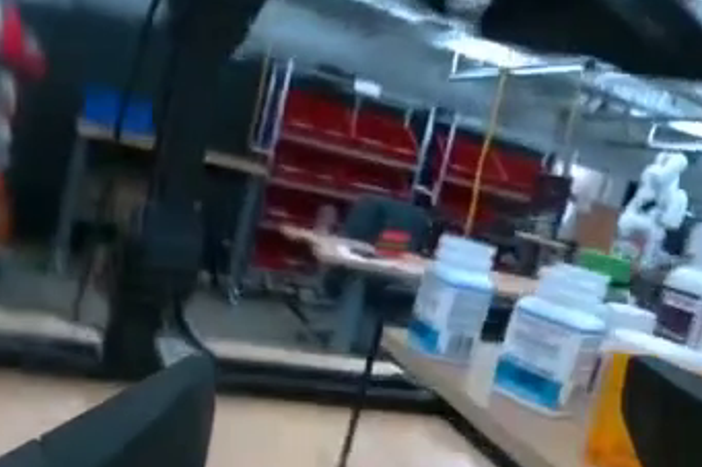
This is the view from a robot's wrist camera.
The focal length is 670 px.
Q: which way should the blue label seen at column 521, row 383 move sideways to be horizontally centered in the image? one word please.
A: Left.
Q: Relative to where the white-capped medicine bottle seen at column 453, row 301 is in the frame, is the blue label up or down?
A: Down.
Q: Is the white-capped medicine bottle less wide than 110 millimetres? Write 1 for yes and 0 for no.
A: 1
